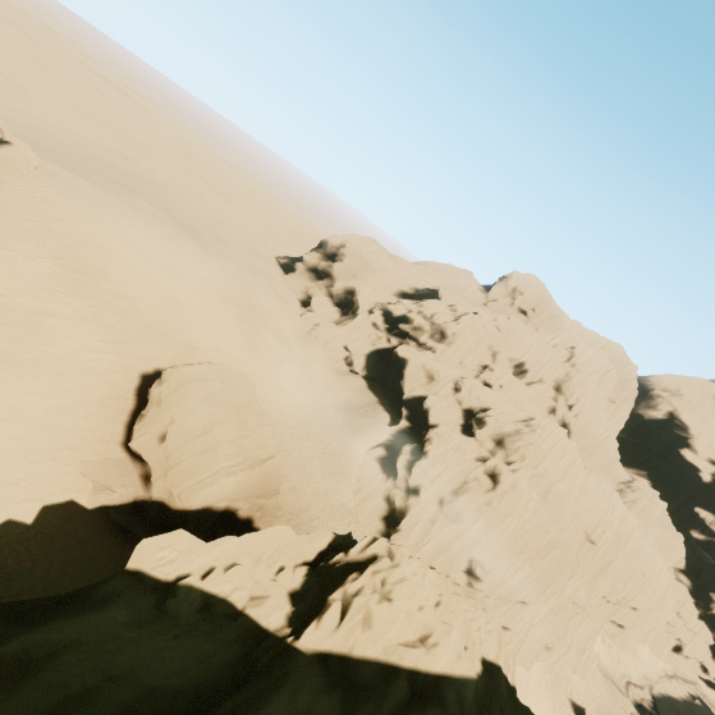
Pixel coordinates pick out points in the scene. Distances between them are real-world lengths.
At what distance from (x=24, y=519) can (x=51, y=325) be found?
11.0m

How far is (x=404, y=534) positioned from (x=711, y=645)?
5647cm

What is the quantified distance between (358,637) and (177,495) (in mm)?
12906

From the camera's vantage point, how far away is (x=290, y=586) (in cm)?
1336

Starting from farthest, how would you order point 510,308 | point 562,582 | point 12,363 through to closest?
1. point 510,308
2. point 562,582
3. point 12,363

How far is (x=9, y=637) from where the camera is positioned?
8.32 meters

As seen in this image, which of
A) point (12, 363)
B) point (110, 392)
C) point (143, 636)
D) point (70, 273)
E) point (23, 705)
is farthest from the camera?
point (70, 273)

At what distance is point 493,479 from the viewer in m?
36.0

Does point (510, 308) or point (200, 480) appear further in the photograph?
point (510, 308)

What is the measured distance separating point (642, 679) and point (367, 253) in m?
70.8

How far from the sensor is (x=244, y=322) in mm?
41503

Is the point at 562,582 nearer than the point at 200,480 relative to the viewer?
No

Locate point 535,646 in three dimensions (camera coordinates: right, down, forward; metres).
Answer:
(15.68, 25.64, 36.69)

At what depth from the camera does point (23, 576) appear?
1553cm

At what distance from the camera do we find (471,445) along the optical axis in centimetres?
4057

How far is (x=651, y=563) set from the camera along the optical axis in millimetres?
48873

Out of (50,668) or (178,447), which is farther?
(178,447)

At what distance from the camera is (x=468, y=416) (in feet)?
151

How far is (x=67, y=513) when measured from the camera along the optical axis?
59.3ft

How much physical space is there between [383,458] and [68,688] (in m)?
32.4

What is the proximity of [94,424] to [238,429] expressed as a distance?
25.0 feet

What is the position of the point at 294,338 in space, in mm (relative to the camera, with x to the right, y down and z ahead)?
(-8163, -2425, 52548)

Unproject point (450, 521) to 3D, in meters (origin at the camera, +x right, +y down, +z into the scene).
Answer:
(7.23, 12.79, 32.11)
